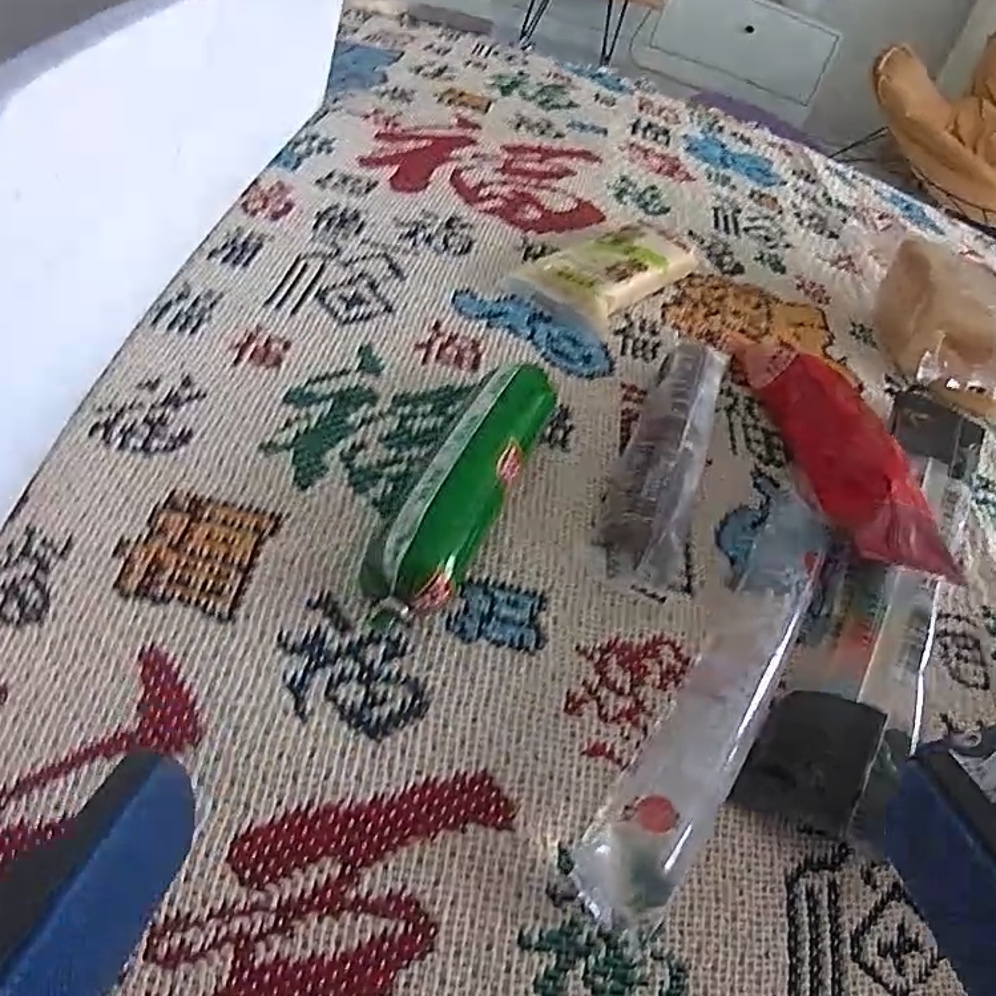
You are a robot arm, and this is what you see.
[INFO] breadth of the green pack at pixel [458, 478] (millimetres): 21
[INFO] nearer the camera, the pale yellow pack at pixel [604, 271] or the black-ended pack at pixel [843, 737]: black-ended pack
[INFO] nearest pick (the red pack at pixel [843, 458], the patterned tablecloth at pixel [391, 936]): patterned tablecloth
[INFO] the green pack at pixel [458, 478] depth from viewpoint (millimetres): 198
